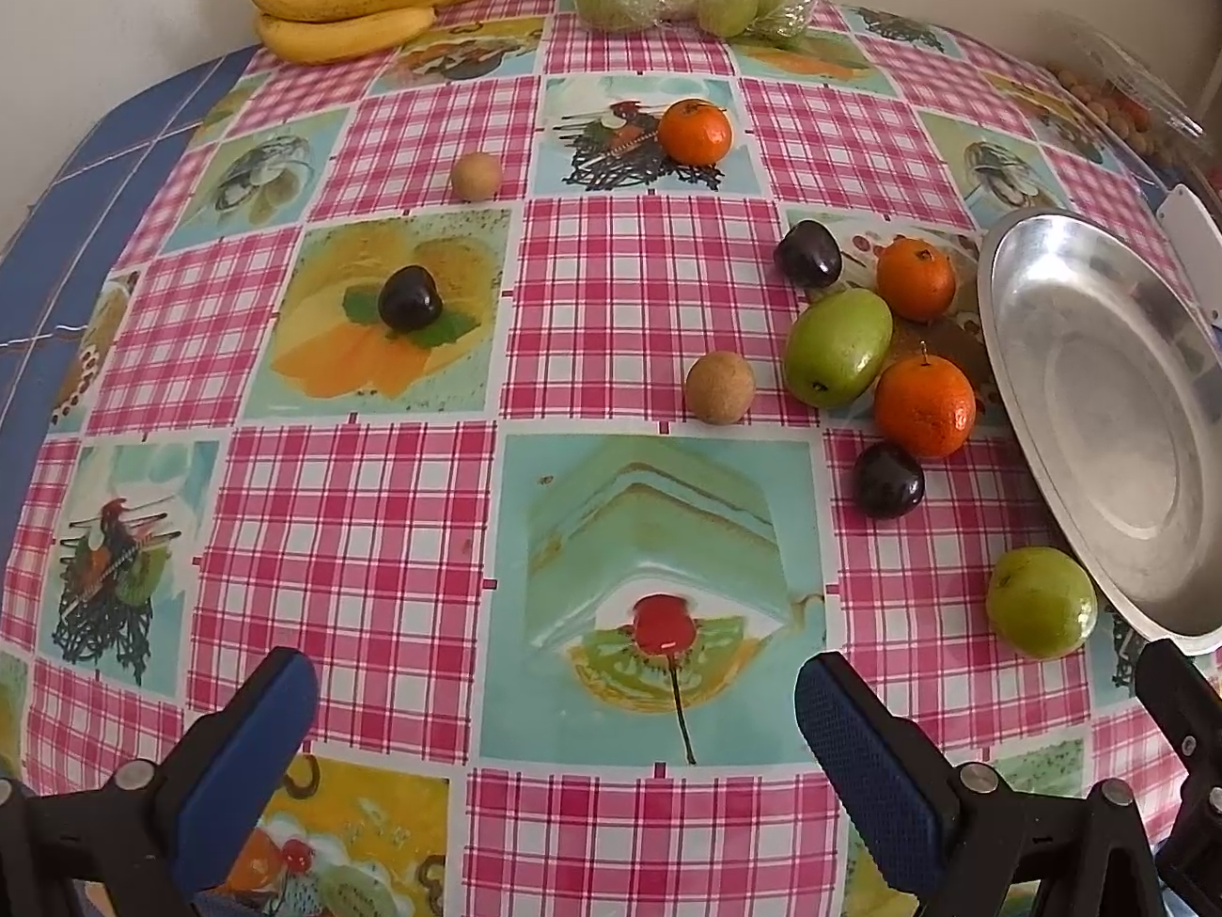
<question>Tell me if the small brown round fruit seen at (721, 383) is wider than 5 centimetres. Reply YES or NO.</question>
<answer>NO</answer>
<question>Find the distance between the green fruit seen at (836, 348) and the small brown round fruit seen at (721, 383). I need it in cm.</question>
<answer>~4.3 centimetres</answer>
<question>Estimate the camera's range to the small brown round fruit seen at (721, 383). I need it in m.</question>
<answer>~0.187 metres</answer>
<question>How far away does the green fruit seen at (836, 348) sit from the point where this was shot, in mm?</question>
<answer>~177 millimetres</answer>
